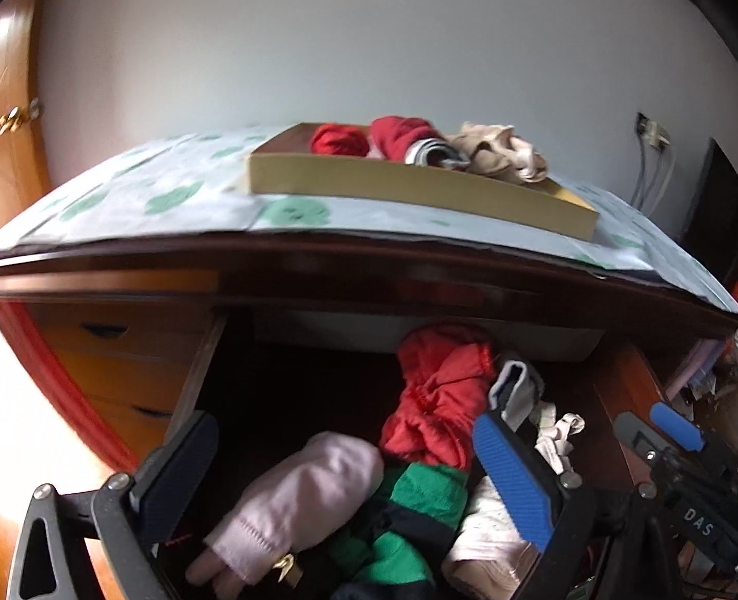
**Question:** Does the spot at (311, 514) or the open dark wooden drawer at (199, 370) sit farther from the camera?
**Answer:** My answer is the open dark wooden drawer at (199, 370).

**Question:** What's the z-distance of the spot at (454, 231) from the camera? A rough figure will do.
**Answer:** Somewhere near 190 mm.

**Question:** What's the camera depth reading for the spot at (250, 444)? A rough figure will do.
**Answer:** Its depth is about 211 mm.

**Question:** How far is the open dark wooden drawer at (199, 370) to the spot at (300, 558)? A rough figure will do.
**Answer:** I'd say 131 mm.

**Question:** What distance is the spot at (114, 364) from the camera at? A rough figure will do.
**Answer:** It's about 285 mm away.

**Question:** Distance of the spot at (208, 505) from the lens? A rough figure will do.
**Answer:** 157 mm from the camera.

